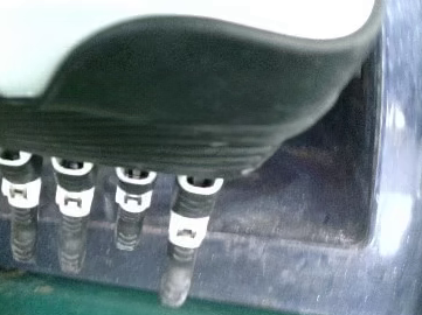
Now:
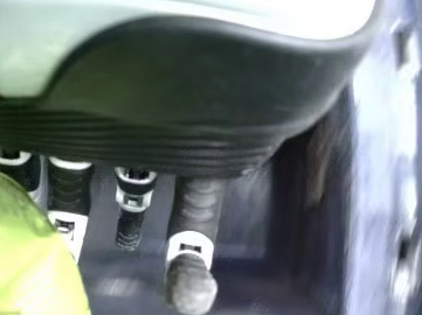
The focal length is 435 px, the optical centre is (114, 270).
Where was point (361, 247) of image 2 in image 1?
[392, 146]
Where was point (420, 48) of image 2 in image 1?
out of view
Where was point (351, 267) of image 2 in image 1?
[381, 166]
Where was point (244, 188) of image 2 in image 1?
hidden
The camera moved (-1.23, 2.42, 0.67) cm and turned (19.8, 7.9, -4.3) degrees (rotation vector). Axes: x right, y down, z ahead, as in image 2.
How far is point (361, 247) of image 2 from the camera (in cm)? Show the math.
Same point in image 1: (392, 146)
Lens distortion: too large to triangulate
Depth by eye ≈ 16.9 cm
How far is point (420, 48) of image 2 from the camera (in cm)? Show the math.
Same point in image 1: out of view, so can't triangulate
Depth by eye ≈ 15.1 cm
